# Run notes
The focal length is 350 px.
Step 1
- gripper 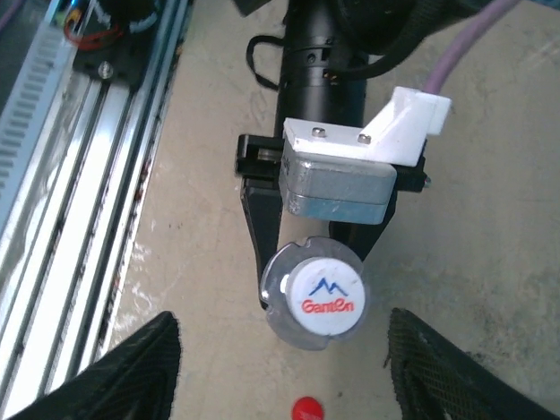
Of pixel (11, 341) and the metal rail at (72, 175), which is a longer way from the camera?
metal rail at (72, 175)
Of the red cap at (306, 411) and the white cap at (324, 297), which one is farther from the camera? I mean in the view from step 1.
red cap
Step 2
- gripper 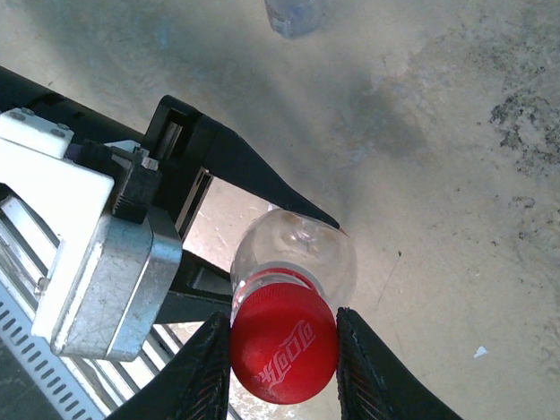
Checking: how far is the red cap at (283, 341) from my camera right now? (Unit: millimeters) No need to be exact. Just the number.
90
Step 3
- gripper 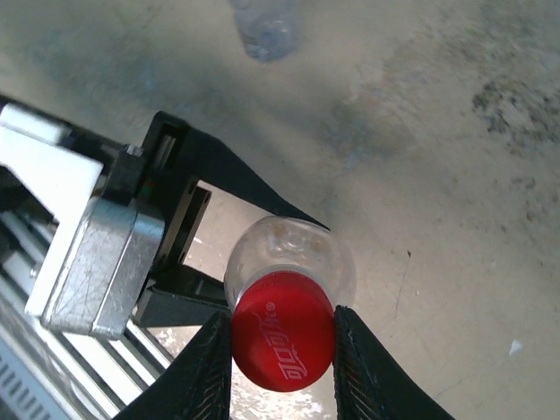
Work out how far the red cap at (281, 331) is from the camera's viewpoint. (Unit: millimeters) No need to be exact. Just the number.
84
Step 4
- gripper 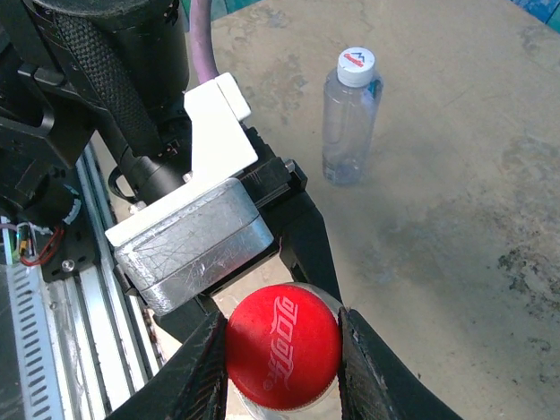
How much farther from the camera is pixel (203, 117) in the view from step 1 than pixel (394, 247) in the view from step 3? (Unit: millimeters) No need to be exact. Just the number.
70
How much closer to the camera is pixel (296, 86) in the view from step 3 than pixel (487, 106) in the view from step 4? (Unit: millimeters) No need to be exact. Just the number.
136
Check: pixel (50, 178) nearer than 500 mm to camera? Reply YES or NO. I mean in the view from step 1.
YES
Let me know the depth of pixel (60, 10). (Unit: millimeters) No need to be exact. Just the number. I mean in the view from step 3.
375
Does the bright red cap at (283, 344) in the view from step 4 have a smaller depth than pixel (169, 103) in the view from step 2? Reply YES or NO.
YES
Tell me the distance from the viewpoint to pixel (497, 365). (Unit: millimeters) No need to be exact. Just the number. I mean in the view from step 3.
317
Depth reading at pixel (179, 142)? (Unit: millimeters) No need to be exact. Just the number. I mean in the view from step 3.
170
